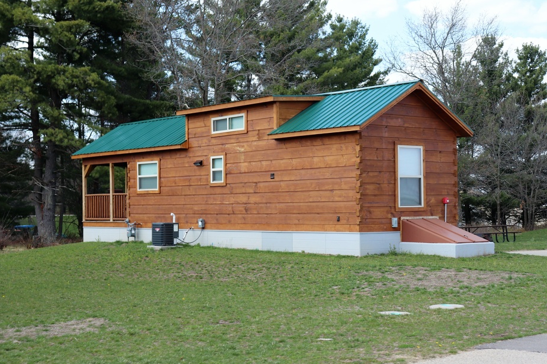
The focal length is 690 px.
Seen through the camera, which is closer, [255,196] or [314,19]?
[255,196]

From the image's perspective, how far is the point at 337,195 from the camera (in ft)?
53.7

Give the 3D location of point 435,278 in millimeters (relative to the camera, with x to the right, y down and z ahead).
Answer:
(2953, 1762, 12511)

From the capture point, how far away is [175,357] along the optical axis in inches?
288

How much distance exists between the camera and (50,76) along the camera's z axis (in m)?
28.6

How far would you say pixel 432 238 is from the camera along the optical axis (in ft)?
52.8

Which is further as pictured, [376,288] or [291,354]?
[376,288]

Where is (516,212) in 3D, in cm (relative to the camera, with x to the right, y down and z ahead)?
(1647, 210, 4646)

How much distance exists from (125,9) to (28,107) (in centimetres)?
625

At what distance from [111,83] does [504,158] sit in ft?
75.8

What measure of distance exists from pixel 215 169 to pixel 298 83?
1687 centimetres

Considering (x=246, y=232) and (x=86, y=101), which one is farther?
(x=86, y=101)

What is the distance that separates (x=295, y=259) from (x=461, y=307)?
6.13 m

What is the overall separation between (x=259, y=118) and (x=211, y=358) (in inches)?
456

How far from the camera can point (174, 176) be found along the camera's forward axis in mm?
20716

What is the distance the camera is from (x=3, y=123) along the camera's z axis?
3171cm

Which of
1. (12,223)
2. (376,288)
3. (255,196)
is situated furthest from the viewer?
(12,223)

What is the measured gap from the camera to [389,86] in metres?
17.6

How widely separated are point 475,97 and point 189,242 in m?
20.2

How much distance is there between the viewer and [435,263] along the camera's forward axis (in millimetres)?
14447

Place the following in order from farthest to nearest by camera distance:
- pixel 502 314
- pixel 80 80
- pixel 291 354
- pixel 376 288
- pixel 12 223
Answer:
pixel 12 223, pixel 80 80, pixel 376 288, pixel 502 314, pixel 291 354

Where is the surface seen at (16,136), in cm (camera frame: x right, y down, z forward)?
(-1224, -216, 3280)

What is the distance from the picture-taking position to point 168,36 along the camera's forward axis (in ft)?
103
